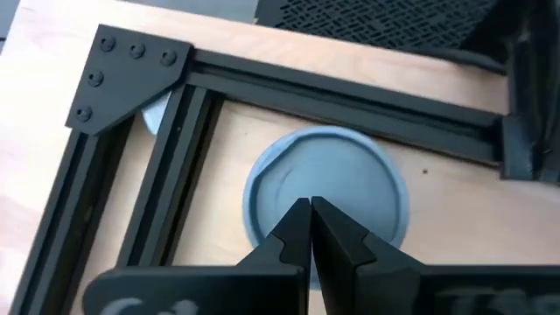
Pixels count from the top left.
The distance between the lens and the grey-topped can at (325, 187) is 0.115 metres.
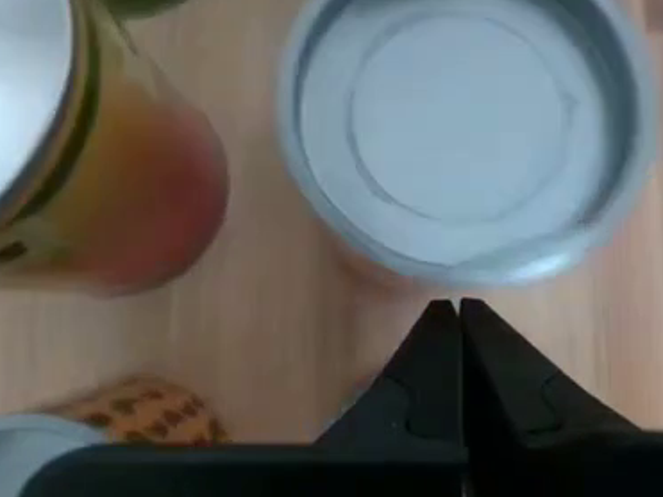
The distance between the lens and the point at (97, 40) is 0.092 metres.
